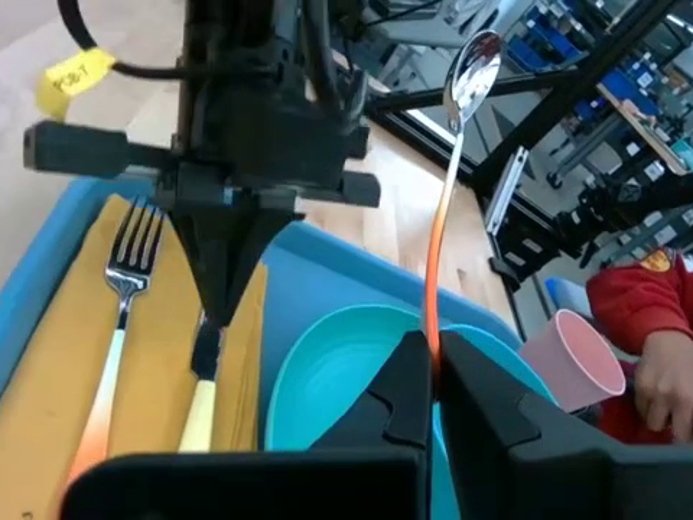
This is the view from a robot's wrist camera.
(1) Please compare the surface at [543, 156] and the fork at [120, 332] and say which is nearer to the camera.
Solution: Pretty sure it's the fork at [120, 332].
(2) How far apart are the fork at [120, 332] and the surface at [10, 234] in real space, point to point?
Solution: My estimate is 86 mm.
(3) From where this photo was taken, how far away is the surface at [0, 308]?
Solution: Estimated at 228 mm.
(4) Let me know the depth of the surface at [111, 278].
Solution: Roughly 284 mm from the viewpoint.
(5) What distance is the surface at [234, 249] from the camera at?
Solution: It's 268 mm away.
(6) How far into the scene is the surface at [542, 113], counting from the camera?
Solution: That's 708 mm.
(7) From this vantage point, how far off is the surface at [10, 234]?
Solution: 279 mm.
